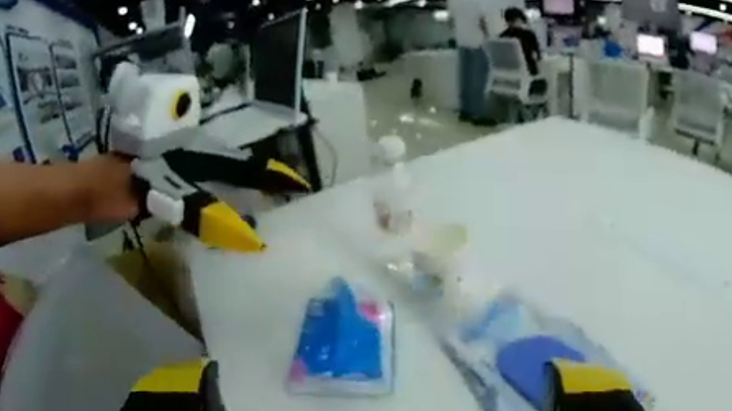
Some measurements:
From this photo, how wide is the blue packet at (339,336)? Give it in centimeters. Tell me briefly.
Answer:
Around 10.3 cm across.
Could you tell me how far apart the blue packet at (339,336) and the table at (667,221) really are? Give it in centimeters. Tell me briefly.
Answer:
I get 58.9 cm.
Tell me how far into the scene the table at (667,221) sits, measured from the camera. Give it in centimeters. Tell me briefly.
Answer:
That's 46.9 cm.
